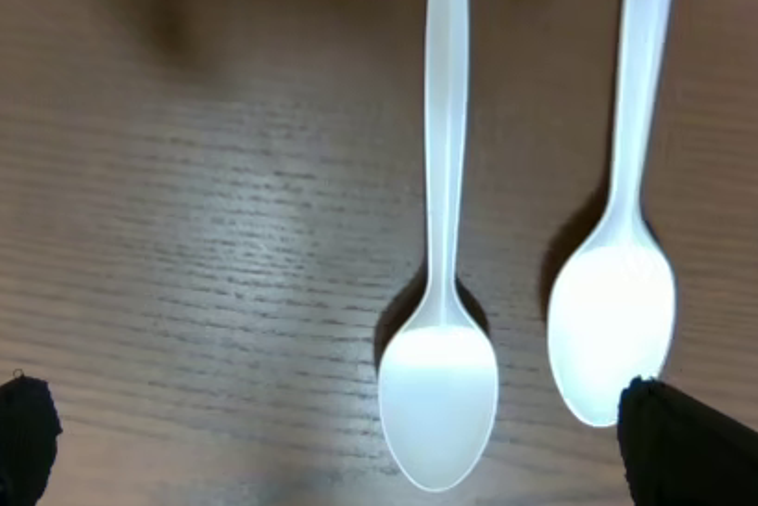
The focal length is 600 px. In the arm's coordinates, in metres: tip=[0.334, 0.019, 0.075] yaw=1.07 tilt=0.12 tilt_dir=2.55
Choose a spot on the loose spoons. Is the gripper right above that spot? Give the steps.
Loose spoons: pixel (440, 393)
Spot straight below the gripper: (323, 217)
Error right in the image ≈ 0.036 m
Error up in the image ≈ -0.053 m
Image right, in the arm's axes = (cos(yaw), sin(yaw)) = (cos(1.07), sin(1.07)) = (0.480, 0.877)
Image up, in the arm's axes = (-sin(yaw), cos(yaw)) = (-0.877, 0.480)
Move = error right · image right + error up · image up = 0.036 · (0.480, 0.877) + (-0.053) · (-0.877, 0.480) = (0.064, 0.006) m
New position = tip + move = (0.334, 0.019) + (0.064, 0.006) = (0.398, 0.025) m
Length of the move = √(0.064² + 0.006²) = 0.064 m
Lined up (within 0.02 m)? 0.064 ≥ 0.02, so no
